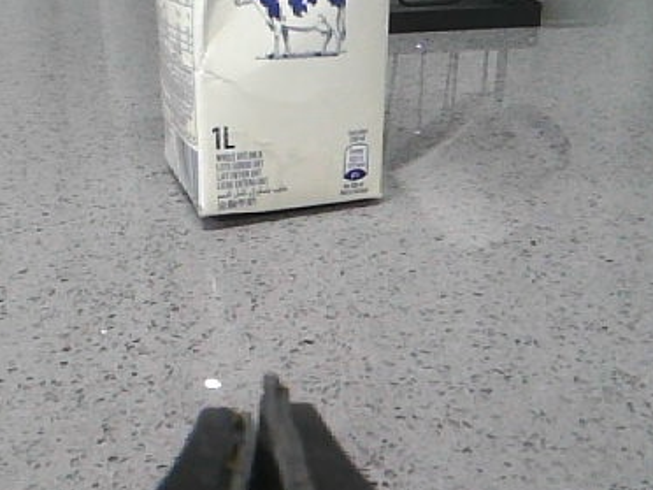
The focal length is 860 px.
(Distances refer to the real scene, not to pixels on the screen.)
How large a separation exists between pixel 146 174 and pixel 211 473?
29.0 centimetres

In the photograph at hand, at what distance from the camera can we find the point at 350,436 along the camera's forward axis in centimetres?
22.8

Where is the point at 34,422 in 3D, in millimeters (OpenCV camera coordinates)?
(-77, 47, 222)

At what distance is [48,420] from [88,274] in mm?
79

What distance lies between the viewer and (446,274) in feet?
0.964

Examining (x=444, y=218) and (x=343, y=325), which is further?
(x=444, y=218)

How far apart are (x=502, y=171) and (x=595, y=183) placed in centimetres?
3.7

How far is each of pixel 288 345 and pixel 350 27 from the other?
11.9cm

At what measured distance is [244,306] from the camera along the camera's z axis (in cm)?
27.4

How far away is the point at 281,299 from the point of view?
10.98 inches

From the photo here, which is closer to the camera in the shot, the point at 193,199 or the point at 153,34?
the point at 193,199

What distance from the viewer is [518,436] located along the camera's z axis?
22.1 centimetres

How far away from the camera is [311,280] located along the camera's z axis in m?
0.291

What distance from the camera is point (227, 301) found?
0.277 metres

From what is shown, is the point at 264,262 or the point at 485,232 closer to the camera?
the point at 264,262

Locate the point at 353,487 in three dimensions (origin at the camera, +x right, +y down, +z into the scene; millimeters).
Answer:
(3, 26, 93)

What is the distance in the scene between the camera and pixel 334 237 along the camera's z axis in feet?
1.044

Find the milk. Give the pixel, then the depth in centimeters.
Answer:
[272, 51], 30.1 centimeters
